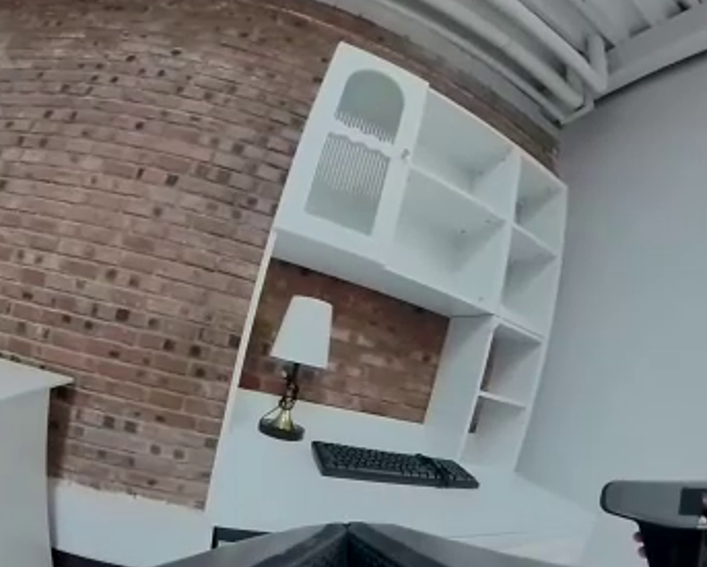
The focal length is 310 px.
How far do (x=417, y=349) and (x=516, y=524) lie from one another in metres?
0.753

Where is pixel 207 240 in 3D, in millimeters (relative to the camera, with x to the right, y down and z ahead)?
(-473, -158, 991)

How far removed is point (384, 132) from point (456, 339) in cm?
71.0

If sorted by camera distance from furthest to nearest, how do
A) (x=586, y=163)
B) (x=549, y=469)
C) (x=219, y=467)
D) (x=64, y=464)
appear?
(x=586, y=163) → (x=549, y=469) → (x=64, y=464) → (x=219, y=467)

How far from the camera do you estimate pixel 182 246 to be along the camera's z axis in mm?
962

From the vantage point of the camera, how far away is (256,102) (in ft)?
3.687

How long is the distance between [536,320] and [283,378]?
3.152ft

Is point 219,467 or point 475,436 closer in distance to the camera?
point 219,467

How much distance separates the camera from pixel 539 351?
3.385ft

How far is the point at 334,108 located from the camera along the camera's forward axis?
33.51 inches

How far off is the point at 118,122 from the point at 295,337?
1009 millimetres

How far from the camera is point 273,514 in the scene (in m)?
0.350

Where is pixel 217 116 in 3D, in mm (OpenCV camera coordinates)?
(-470, -620, 1066)

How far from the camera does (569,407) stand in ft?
3.755

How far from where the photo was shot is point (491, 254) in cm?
104.9

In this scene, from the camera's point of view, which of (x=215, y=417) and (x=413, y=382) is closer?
(x=215, y=417)

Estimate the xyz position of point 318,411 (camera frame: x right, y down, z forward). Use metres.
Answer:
(-0.113, 0.406, 0.933)

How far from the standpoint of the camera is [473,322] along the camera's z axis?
40.93 inches

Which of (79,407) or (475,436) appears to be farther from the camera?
(475,436)

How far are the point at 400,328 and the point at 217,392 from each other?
0.704m

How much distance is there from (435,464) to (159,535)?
0.992 metres

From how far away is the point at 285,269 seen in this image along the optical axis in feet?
3.478

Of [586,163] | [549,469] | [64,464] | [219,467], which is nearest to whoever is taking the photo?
[219,467]
